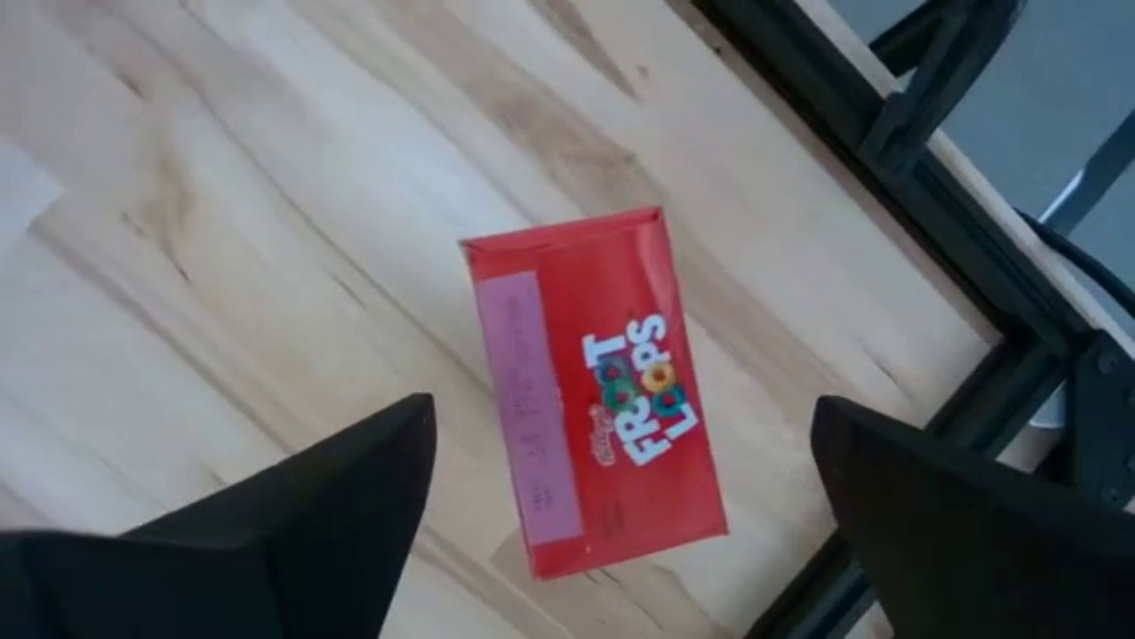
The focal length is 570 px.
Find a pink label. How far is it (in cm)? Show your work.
Position in the image: (509, 307)
Opposite edges: (504, 277), (557, 540)
Apparent size = √((557 - 504)² + (540 - 277)²) = 268 px
Actual size ≈ 5.6 cm
Depth = focal length · actual size / apparent size = 570 · 5.6 / 268 = 11.9 cm
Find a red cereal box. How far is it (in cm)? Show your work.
Position in the image: (573, 281)
Opposite edges: (562, 224), (631, 556)
Apparent size = √((631 - 562)² + (556 - 224)²) = 339 px
Actual size ≈ 7.2 cm
Depth = focal length · actual size / apparent size = 570 · 7.2 / 339 = 12.1 cm
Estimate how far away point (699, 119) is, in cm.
24.5
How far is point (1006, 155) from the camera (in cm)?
22.9
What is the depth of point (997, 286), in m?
0.235
